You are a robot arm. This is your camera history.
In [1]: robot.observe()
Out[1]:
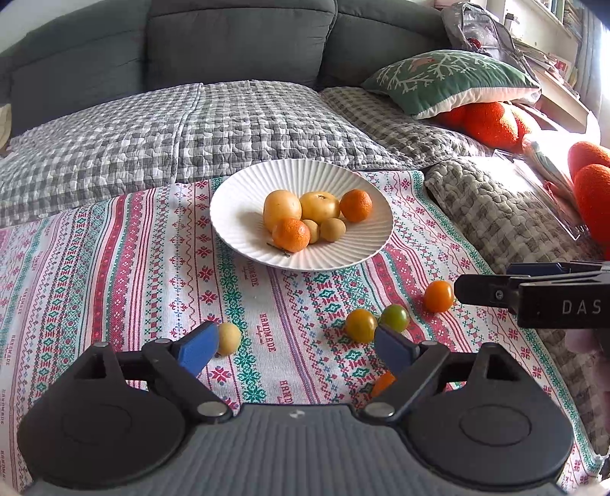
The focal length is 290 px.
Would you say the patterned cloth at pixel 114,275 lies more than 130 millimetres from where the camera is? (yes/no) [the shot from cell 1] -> yes
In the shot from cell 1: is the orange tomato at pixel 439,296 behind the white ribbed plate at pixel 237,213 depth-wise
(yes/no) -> no
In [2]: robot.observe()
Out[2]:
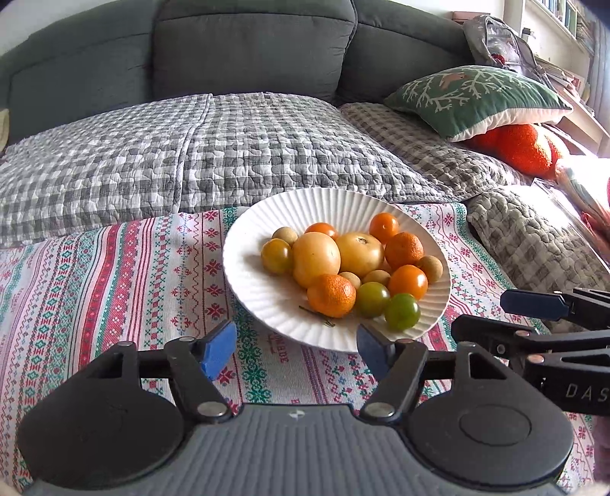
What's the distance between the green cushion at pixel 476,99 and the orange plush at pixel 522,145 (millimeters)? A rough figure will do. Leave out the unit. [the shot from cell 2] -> 147
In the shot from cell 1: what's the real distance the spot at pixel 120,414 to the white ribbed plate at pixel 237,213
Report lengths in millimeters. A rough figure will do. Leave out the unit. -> 291
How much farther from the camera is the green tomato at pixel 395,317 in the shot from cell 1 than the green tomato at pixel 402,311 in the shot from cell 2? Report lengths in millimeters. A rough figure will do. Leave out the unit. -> 51
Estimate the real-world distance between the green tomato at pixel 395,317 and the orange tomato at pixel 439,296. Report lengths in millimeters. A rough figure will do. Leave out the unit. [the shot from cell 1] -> 60
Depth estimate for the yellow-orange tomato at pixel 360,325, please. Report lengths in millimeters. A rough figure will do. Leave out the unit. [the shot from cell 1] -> 240
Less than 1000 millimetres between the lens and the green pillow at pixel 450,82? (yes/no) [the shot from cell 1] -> yes
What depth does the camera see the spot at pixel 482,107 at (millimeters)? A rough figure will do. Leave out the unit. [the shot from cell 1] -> 478
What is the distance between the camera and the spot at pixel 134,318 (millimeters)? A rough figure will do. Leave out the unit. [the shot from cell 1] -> 237
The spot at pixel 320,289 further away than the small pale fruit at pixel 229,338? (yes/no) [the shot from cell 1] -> yes
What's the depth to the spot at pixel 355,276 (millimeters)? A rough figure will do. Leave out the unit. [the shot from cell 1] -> 299
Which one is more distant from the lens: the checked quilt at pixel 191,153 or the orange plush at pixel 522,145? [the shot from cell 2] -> orange plush
